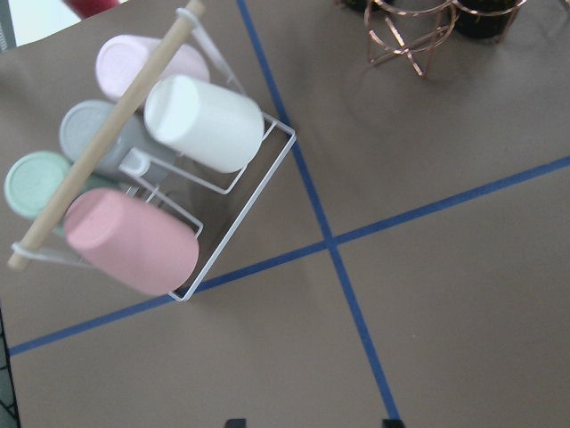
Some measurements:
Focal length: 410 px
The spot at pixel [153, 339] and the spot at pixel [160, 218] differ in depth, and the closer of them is the spot at pixel [160, 218].
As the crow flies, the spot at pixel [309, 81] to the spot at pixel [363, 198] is 0.154 m.
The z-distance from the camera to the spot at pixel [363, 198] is 0.440 m.
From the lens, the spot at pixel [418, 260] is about 0.416 m away.
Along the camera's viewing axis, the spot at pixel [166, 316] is 0.446 m out.
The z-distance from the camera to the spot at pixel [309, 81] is 0.482 m.
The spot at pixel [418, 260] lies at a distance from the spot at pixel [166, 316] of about 0.270 m.
